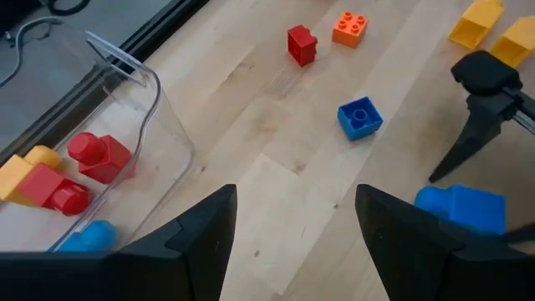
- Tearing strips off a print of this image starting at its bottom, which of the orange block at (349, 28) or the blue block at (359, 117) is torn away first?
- The blue block
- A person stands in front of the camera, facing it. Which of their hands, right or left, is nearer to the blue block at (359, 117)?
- Left
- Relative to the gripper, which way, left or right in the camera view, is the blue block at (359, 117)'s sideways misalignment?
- Right
